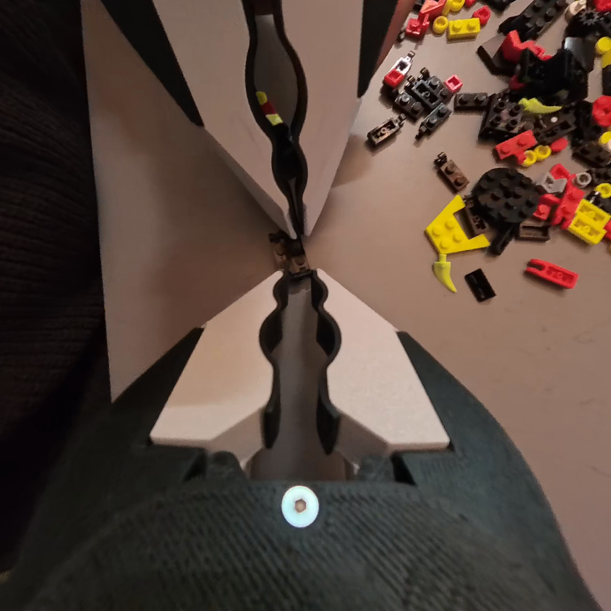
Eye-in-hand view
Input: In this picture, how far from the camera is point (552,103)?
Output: 15.9 cm
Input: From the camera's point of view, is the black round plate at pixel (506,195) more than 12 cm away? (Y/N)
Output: Y
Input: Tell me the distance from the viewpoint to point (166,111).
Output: 17.3 cm
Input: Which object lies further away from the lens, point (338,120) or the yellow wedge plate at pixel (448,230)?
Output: the yellow wedge plate at pixel (448,230)
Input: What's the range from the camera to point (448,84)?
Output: 16.3 cm
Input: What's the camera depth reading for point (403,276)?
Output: 16.3 cm
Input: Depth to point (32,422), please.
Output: 15.2 cm
